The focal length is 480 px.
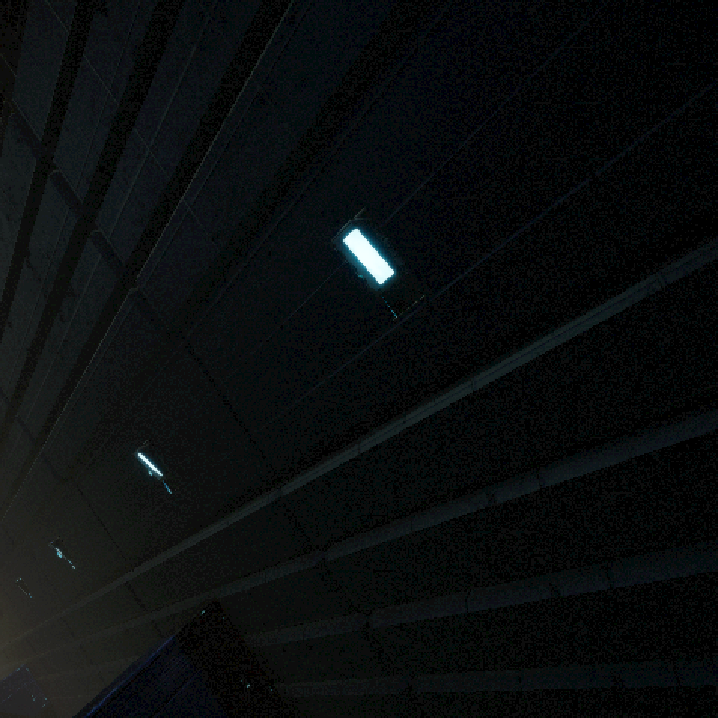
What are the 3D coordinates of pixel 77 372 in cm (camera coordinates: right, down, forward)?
(-459, 22, 785)

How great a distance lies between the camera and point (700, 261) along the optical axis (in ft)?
9.22

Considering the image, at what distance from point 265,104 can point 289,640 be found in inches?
269

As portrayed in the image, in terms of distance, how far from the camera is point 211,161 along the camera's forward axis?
461 cm

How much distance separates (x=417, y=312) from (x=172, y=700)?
6.57 metres

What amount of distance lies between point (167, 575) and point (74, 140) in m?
6.99

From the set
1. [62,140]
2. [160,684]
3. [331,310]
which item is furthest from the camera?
[160,684]

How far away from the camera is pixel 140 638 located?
412 inches

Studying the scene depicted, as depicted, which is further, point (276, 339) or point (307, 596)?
point (307, 596)

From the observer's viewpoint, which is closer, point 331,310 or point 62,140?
point 331,310

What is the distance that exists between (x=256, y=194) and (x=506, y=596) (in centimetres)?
440

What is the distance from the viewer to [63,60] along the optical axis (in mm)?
5307

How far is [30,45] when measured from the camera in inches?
217

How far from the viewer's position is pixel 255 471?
20.7ft

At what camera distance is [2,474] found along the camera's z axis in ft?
39.2

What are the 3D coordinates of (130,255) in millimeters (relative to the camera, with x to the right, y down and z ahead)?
(-2766, -1255, 5837)

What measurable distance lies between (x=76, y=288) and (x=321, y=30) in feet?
16.8

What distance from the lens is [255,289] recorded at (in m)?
5.17

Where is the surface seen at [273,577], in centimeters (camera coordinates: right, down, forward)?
(-119, 301, 660)

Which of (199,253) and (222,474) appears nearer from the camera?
(199,253)

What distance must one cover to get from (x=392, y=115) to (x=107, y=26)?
10.5 ft

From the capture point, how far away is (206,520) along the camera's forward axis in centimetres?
790

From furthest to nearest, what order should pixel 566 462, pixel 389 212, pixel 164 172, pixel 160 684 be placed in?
pixel 160 684
pixel 164 172
pixel 389 212
pixel 566 462
